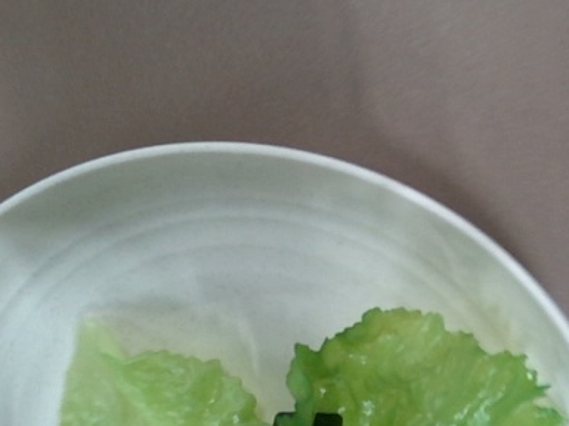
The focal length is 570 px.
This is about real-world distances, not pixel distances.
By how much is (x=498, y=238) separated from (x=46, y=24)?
152 millimetres

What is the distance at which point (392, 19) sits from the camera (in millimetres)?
168

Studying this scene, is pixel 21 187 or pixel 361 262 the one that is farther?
pixel 21 187

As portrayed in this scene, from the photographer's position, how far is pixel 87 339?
181 mm

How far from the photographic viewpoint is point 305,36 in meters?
0.173

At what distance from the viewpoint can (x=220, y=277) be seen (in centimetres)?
17.7

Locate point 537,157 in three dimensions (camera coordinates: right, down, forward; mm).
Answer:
(76, -17, 166)

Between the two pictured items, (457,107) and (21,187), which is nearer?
(457,107)

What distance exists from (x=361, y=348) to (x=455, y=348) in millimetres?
26

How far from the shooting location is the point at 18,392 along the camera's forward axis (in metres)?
0.188

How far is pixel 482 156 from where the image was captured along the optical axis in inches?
6.64

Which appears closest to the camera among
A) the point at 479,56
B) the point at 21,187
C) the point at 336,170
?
the point at 336,170

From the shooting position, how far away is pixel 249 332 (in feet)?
0.586

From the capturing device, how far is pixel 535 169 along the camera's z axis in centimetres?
16.7

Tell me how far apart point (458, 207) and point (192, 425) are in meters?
0.104

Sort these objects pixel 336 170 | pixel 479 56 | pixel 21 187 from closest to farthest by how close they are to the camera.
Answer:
1. pixel 336 170
2. pixel 479 56
3. pixel 21 187

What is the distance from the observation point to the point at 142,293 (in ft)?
0.589

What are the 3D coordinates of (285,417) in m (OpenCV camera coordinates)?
(0.000, 0.056, 0.153)

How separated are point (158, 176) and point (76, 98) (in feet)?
0.162

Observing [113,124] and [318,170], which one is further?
[113,124]

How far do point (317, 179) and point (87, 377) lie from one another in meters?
0.096

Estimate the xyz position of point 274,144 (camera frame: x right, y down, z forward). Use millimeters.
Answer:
(-3, -21, 178)

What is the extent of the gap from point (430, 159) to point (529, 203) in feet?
0.109
